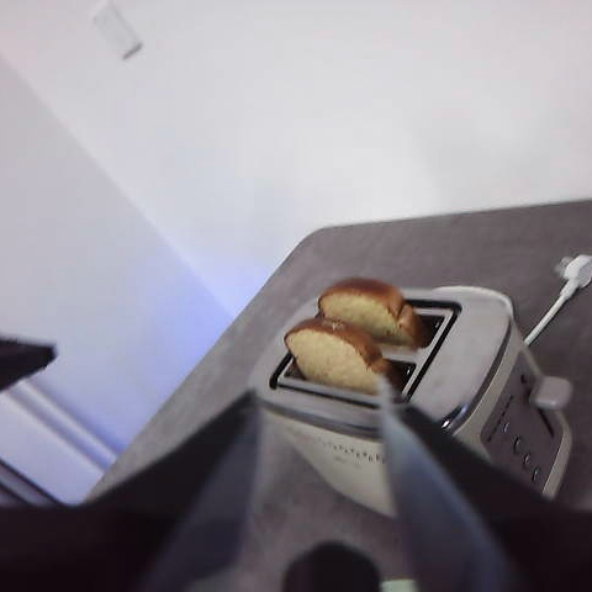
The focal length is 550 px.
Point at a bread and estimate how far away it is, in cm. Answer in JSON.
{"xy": [371, 305], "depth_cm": 48.8}
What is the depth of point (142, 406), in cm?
165.4
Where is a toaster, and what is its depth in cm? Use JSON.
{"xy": [474, 379], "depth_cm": 40.5}
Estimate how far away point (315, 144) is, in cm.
104.9
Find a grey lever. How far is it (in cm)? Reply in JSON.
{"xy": [550, 394], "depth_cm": 42.7}
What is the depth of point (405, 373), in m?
0.46
